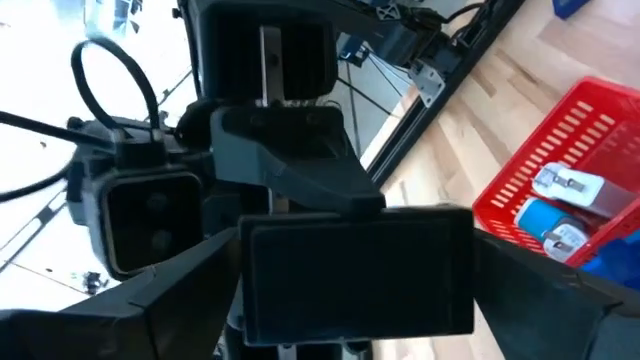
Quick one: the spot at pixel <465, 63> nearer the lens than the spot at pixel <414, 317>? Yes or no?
No
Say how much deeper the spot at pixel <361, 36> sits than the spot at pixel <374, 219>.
~41.1 centimetres
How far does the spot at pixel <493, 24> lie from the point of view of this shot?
~48.7 centimetres
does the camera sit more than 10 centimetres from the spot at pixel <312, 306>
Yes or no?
No
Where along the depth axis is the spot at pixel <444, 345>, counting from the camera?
~37.6 centimetres
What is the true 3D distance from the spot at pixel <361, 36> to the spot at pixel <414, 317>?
~48.9 centimetres
